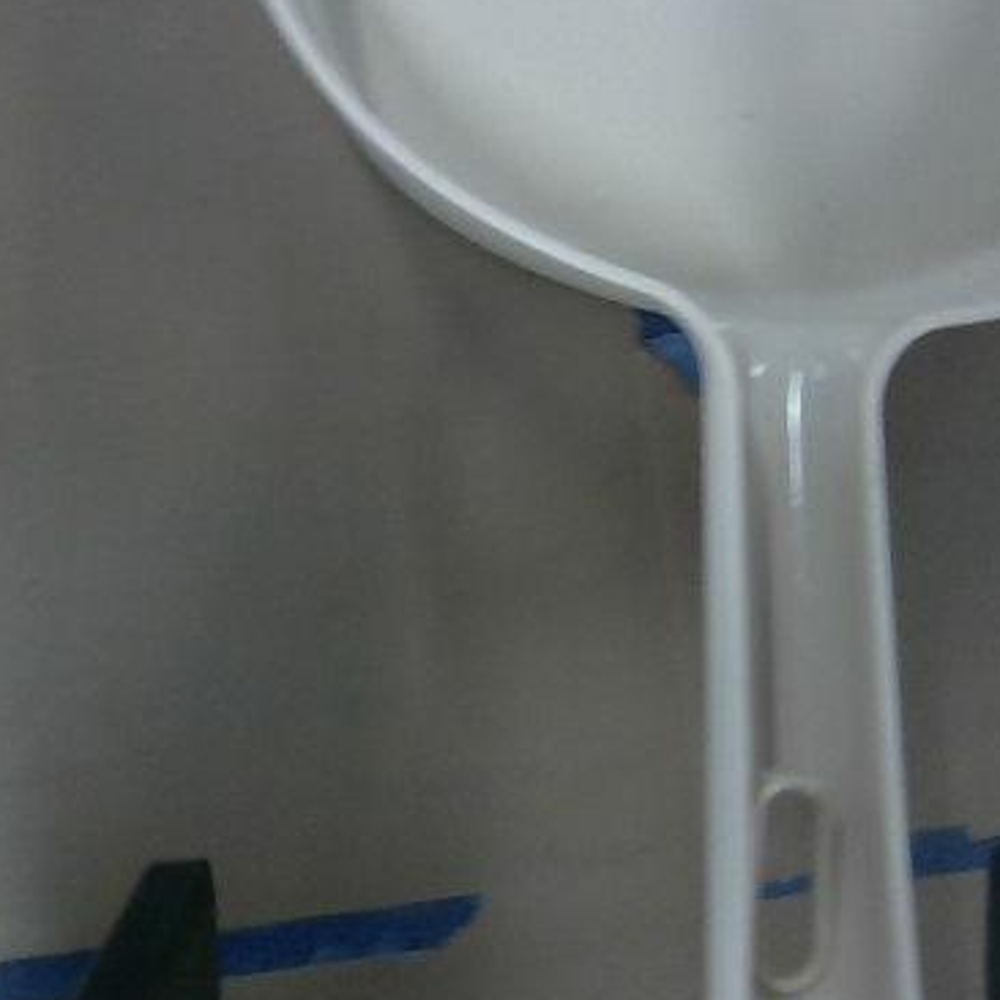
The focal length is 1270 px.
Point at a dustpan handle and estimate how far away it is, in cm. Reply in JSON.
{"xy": [799, 583], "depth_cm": 21.2}
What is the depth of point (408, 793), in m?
0.276
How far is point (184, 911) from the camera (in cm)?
13.1
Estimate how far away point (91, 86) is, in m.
0.280
